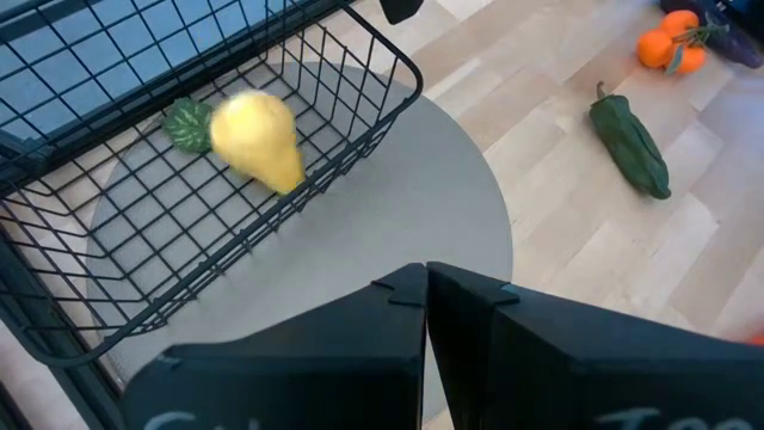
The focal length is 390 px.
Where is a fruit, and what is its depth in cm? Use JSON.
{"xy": [653, 43], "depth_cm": 48.7}
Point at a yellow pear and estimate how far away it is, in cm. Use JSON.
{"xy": [253, 136], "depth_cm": 28.5}
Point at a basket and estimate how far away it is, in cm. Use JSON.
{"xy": [112, 201], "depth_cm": 34.1}
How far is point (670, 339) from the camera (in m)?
0.049
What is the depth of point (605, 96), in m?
0.433
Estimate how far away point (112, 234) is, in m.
0.331
